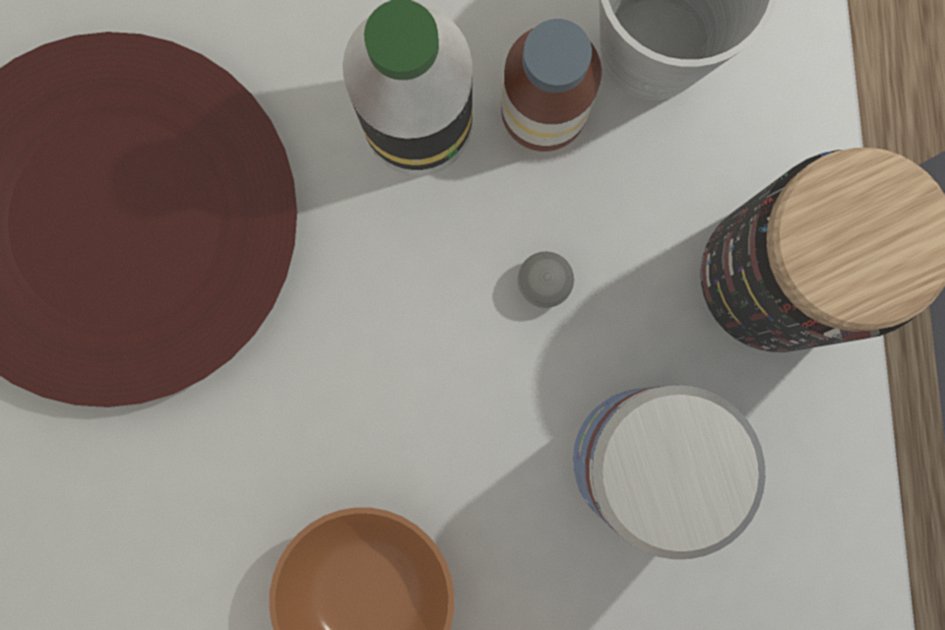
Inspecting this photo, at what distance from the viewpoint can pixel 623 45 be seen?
0.535 meters

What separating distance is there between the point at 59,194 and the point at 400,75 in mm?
234

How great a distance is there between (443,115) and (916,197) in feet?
0.656

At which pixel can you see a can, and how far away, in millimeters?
(670, 470), 504 millimeters

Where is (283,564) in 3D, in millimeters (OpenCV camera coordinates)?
(-93, 122, 582)

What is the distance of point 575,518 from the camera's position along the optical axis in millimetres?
612

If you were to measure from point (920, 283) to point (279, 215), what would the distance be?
1.024 feet

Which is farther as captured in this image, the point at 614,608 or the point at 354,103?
the point at 614,608

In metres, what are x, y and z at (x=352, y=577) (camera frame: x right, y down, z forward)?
(-0.061, 0.134, 0.606)

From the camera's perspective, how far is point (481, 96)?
24.73 inches

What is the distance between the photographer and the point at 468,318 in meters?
0.619

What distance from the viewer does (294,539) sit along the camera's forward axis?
58.2 centimetres

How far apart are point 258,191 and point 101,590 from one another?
8.64 inches

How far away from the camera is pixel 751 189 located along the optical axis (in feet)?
2.048

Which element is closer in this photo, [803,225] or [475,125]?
[803,225]

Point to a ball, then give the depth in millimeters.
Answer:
(545, 280), 592 millimeters

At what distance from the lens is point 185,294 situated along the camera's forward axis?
0.616 metres

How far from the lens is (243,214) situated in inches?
24.17

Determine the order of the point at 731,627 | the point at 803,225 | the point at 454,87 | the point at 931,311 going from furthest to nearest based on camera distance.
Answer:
the point at 931,311 → the point at 731,627 → the point at 454,87 → the point at 803,225
